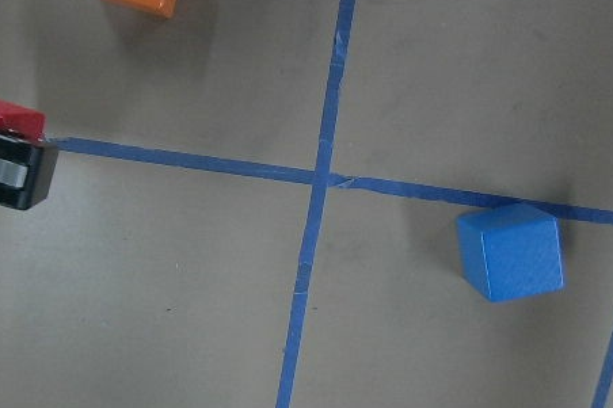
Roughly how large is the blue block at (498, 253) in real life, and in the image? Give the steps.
Physical size ≈ 6.2 cm
Edges: (463, 259), (559, 244)
Size in the image = √((559 − 463)² + (259 − 244)²) = 97 px
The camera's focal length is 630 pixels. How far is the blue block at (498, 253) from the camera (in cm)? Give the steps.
Distance = focal length × physical size ÷ size in the image = 630 × 6.2 ÷ 97 = 40.3 cm
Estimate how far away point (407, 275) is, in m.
0.453
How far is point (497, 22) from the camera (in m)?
0.417
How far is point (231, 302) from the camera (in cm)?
45.6
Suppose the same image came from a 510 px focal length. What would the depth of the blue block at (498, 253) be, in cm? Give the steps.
Distance = focal length × physical size ÷ size in the image = 510 × 6.2 ÷ 97 = 32.6 cm
